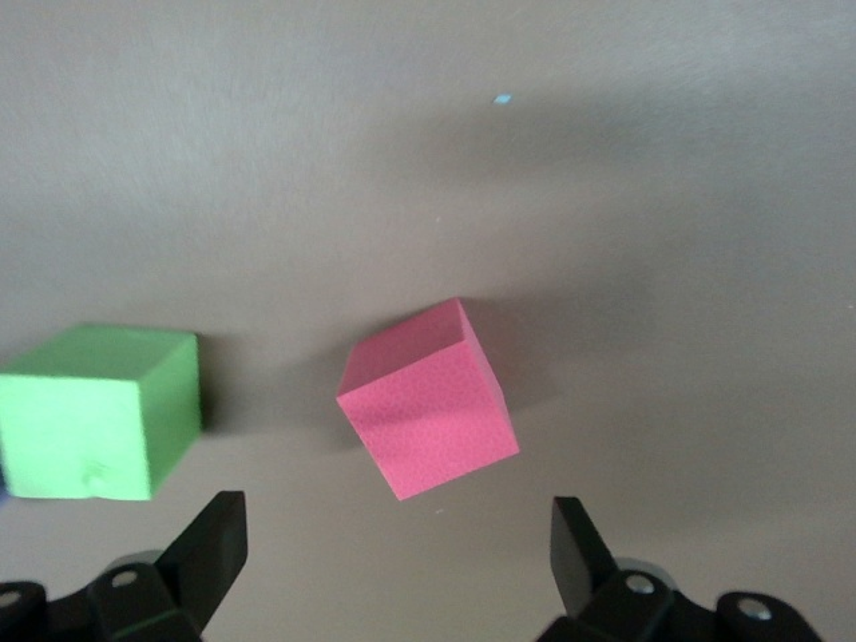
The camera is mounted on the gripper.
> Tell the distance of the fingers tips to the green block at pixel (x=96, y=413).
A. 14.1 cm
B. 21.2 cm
A
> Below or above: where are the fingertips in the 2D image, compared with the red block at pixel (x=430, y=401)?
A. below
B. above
A
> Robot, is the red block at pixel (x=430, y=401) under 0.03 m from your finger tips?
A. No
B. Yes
A
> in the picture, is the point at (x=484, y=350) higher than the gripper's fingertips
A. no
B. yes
B
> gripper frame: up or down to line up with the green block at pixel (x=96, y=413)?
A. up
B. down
A
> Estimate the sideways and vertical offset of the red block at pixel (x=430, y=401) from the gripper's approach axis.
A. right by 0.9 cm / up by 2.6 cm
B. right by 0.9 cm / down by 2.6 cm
A
